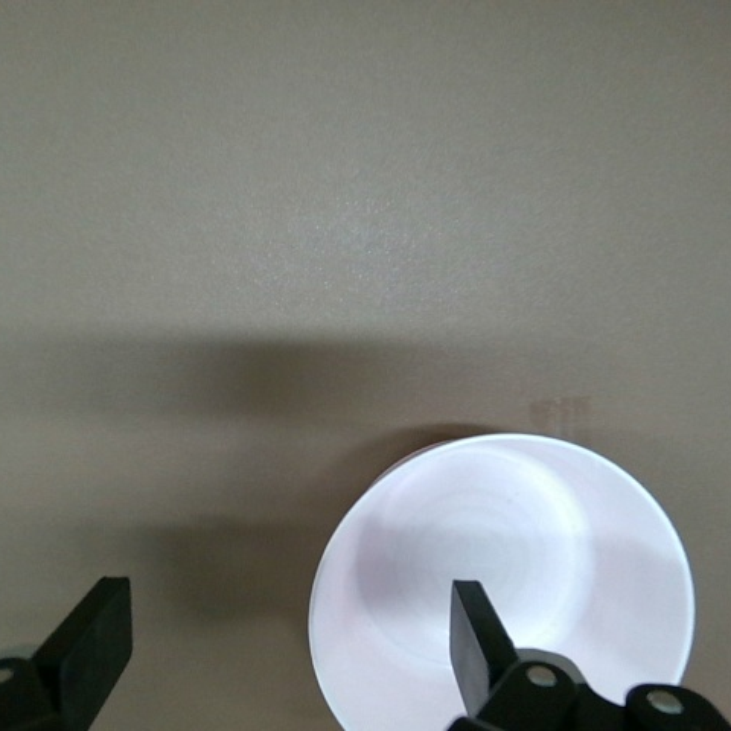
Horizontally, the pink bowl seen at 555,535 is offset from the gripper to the right.
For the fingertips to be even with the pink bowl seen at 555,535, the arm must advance 0.054 metres.
